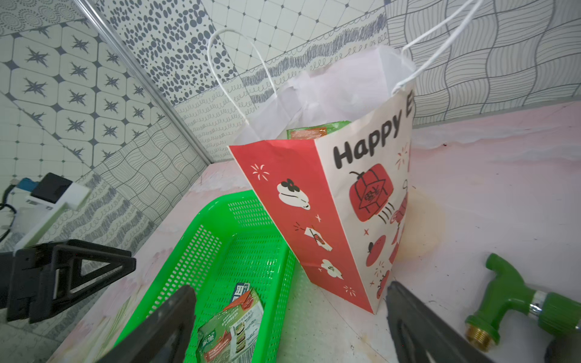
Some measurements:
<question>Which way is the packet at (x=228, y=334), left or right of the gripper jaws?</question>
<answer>Left</answer>
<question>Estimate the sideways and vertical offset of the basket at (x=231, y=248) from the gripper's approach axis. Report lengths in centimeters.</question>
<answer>13.9 centimeters to the left, then 27.2 centimeters down</answer>
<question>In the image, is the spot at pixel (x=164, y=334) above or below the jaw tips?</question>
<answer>Below</answer>
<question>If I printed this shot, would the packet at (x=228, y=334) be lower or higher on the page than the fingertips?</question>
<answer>Lower</answer>
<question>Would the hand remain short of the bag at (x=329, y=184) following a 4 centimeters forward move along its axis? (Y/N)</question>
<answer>Y</answer>
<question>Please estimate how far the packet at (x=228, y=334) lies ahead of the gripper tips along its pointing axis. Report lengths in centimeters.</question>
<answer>13.1 centimeters</answer>
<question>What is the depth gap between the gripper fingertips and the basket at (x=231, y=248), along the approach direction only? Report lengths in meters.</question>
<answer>0.301 meters</answer>
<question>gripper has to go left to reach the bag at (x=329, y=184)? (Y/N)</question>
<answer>N</answer>
